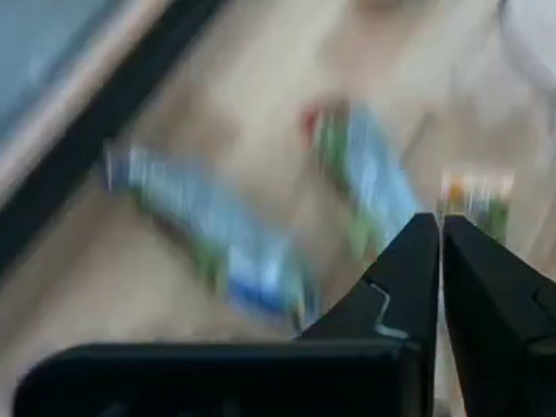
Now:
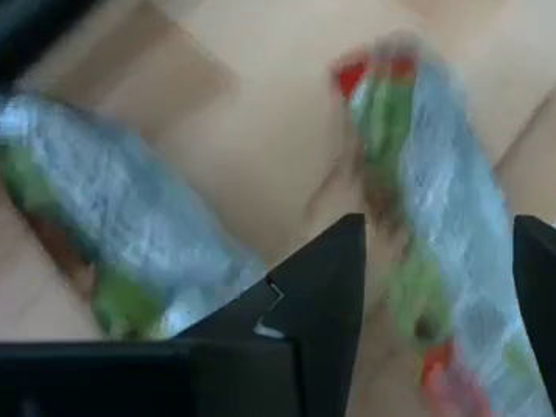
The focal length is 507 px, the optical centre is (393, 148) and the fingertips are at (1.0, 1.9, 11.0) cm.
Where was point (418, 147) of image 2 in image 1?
[354, 156]
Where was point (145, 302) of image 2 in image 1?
[217, 252]
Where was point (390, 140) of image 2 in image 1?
[338, 154]
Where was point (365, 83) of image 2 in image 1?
[320, 122]
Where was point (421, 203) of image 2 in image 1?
[361, 186]
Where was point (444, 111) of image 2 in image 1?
[367, 135]
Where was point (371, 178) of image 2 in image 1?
[330, 176]
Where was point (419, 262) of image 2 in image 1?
[363, 217]
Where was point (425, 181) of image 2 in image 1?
[361, 172]
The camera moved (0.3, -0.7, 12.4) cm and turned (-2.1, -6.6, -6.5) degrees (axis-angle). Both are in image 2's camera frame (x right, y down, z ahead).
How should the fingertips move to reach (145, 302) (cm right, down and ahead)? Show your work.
Match in image 1: (217, 252)
Lens distortion: small
Without the rotation = (217, 252) rotated by (2.1, 6.6, 6.5) degrees = (272, 213)
Shift in x = 272 - 145 = 127 px
Pixels from centre = 272 - 393 = -121 px
Depth = (focal length × move right - pixels from centre × move ahead) / shift = (507 × 0.3 - (-121) × 12.4) / 127 = (152.1 - (-1500.4)) / 127 = 1652.5 / 127 = 13.0 cm
Right of the camera = (x - centre x) × depth / focal length = (145 - 393) × 13.0 / 507 = -6.4 cm
Down from the camera = (y - centre y) × depth / focal length = (302 - 148) × 13.0 / 507 = 3.9 cm
Offset = (right, down, depth) - fingertips = (-6.4, 3.9, 13.0) - (1.0, 1.9, 11.0) = (-7.4, 2.0, 2.0) cm
Between the fingers? no
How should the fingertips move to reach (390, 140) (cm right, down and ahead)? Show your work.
Match in image 1: (338, 154)
Lens distortion: small
Without the rotation = (338, 154) rotated by (2.1, 6.6, 6.5) degrees = (397, 133)
Shift in x = 397 - 390 = 7 px, too small to triangulate
Depth ≈ 14.3 cm
Right of the camera = (x - centre x) × depth / focal length = (390 - 393) × 14.3 / 507 = -0.1 cm
Down from the camera = (y - centre y) × depth / focal length = (140 - 148) × 14.3 / 507 = -0.2 cm
Offset = (right, down, depth) - fingertips = (-0.1, -0.2, 14.3) - (1.0, 1.9, 11.0) = (-1.1, -2.1, 3.3) cm
Between the fingers? no
